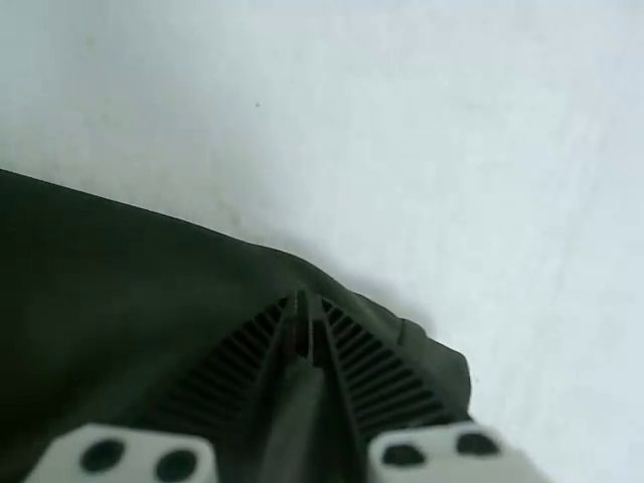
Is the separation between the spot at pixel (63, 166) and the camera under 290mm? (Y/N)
Y.
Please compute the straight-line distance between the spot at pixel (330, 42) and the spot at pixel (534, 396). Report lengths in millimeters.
About 153mm.
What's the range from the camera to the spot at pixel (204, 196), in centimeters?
About 15.8cm.
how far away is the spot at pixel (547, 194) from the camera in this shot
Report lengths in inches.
About 6.7in.
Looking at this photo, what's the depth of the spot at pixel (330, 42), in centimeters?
About 15.8cm.
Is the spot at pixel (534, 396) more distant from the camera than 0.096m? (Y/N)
Y.
